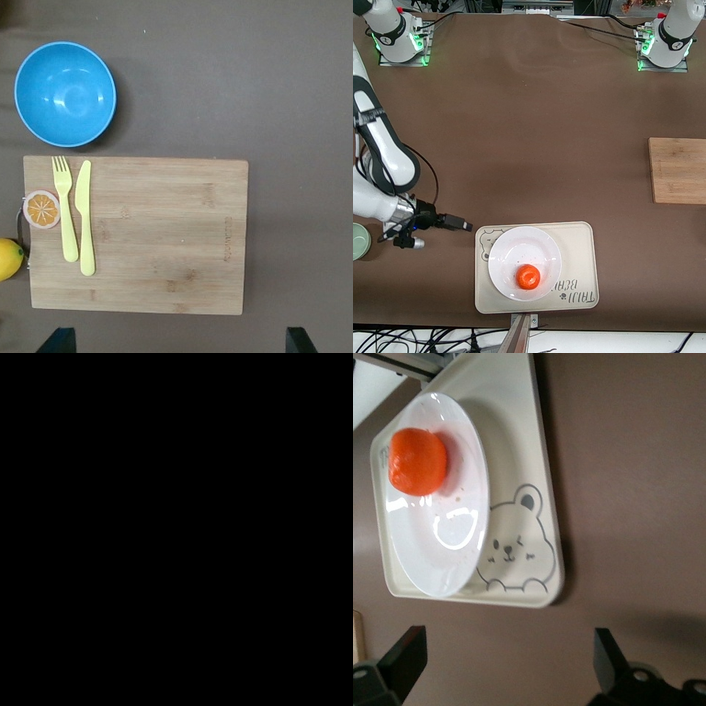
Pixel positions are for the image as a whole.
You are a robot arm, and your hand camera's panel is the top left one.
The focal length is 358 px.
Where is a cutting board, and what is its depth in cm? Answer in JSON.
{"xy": [155, 233], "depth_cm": 53.1}
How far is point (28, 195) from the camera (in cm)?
52.4
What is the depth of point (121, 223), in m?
0.530
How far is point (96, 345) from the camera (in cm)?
57.3
